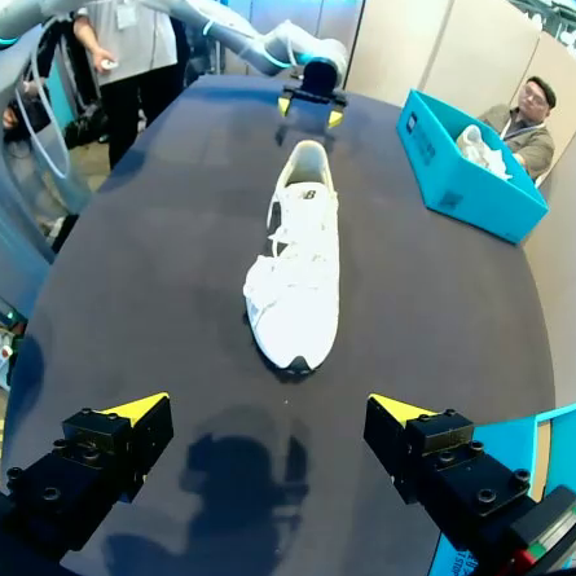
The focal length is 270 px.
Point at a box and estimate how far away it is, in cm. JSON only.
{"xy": [460, 189], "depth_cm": 39.0}
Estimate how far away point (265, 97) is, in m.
0.625
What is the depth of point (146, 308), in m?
0.329
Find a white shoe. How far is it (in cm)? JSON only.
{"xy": [290, 289], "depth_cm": 27.3}
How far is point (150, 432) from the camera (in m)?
0.090
